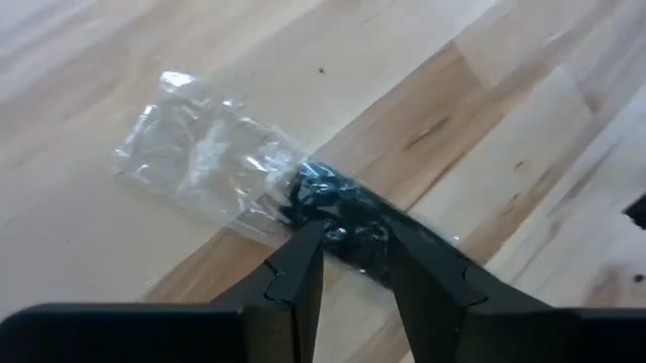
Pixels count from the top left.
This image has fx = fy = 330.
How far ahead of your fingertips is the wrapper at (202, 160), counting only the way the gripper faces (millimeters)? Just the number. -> 12
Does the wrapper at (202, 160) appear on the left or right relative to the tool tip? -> left
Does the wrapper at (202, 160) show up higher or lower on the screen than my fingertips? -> higher
